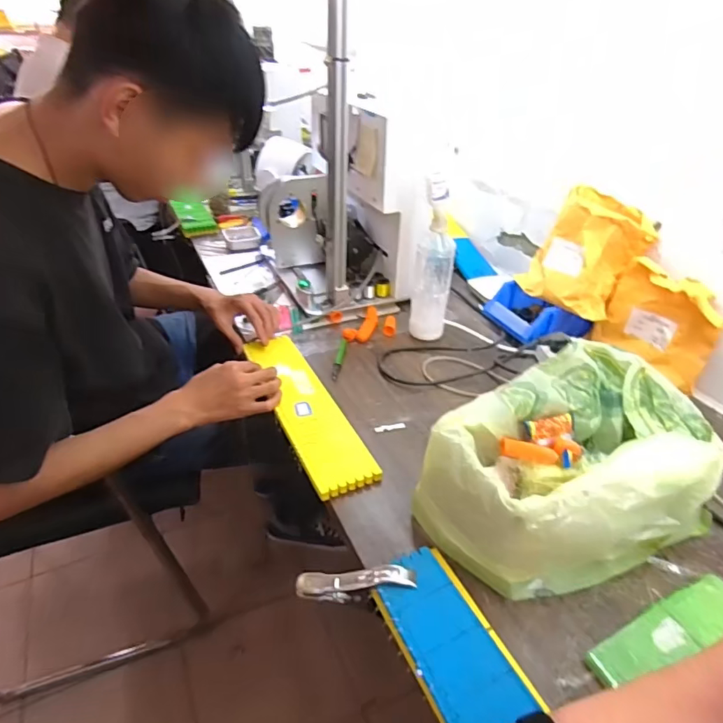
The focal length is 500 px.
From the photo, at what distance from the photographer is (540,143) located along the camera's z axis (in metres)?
0.95

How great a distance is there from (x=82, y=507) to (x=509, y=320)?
0.85 m

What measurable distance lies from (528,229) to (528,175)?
105 millimetres

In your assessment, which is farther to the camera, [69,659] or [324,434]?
[69,659]

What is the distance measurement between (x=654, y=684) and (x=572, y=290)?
598mm

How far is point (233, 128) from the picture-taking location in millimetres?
592

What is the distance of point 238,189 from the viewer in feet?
4.99

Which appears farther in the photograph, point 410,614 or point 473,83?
point 473,83

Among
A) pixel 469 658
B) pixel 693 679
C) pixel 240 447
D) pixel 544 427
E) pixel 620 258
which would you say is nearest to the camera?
pixel 693 679

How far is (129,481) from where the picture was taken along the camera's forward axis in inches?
31.43

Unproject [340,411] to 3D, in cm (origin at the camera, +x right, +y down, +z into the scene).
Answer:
(-3.0, 7.0, 69.1)

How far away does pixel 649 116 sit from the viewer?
0.76 meters

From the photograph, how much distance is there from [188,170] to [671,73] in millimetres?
688

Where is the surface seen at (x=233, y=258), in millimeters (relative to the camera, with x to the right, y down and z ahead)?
(-291, -235, 1132)

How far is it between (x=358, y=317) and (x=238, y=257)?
0.37 m

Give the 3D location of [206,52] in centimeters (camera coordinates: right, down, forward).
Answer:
(-16.8, -33.5, 53.8)

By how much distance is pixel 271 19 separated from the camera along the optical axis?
1599 mm

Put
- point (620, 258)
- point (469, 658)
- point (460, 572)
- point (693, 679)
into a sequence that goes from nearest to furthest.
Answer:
point (693, 679), point (469, 658), point (460, 572), point (620, 258)

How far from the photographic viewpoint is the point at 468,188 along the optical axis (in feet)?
3.63

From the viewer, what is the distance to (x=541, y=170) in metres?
0.96

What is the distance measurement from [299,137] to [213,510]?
1106mm

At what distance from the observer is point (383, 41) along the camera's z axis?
1.11 meters
